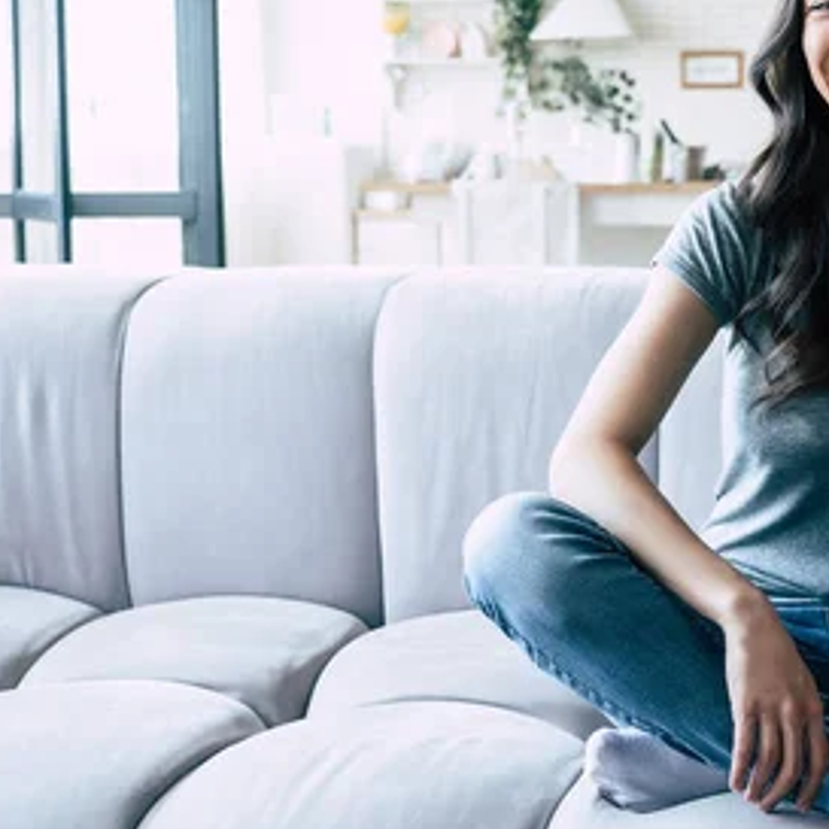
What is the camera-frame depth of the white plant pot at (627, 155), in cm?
779.7
